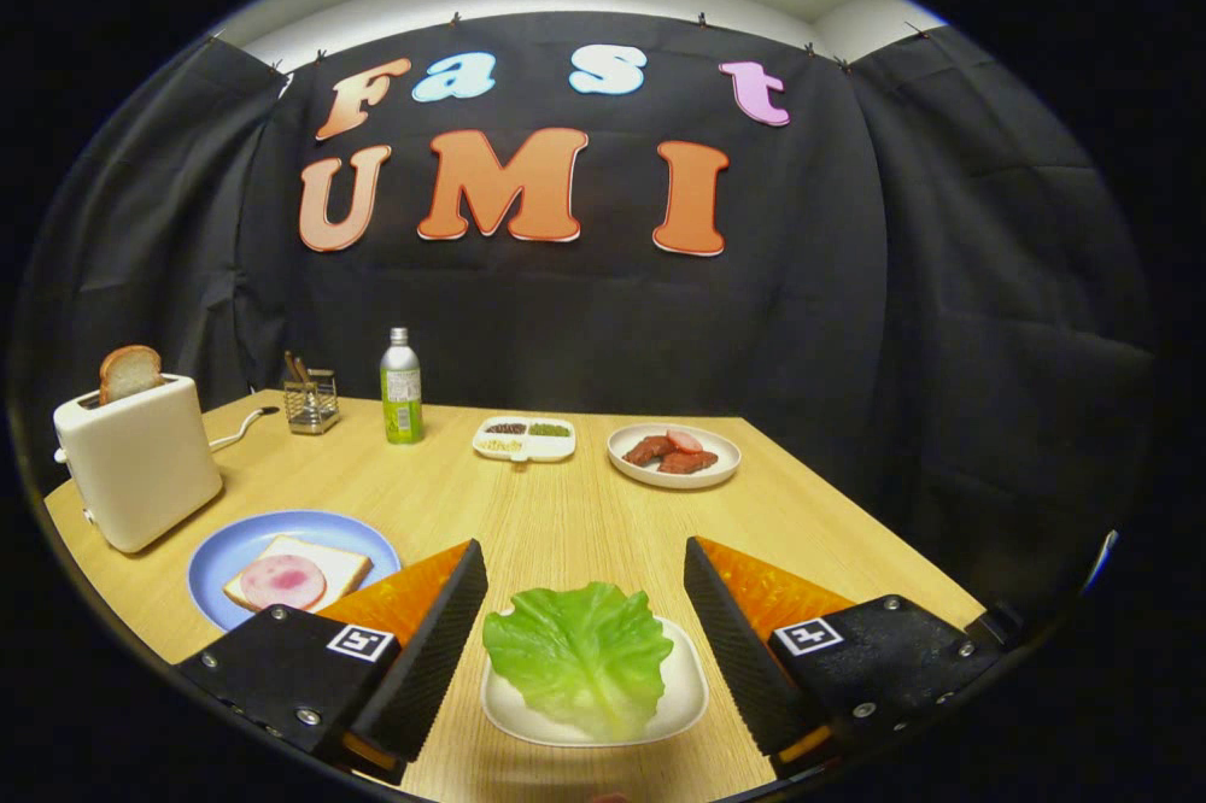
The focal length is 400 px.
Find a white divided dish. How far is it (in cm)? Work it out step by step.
Position in the image: (502, 445)
Edge pixels: (474, 438), (574, 438)
Span in pixels = 574 - 474 = 100 px
True span ≈ 16.0 cm
Depth = focal length · true span / span in pixels = 400 · 16.0 / 100 = 64.0 cm
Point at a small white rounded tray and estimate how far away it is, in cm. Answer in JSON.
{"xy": [678, 481], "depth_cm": 48.5}
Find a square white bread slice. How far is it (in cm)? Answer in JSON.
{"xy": [346, 566], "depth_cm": 25.0}
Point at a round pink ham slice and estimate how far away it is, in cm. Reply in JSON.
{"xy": [281, 578], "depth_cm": 20.5}
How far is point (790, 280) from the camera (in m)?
0.766
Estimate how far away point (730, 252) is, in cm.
76.8
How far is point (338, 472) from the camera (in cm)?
45.0
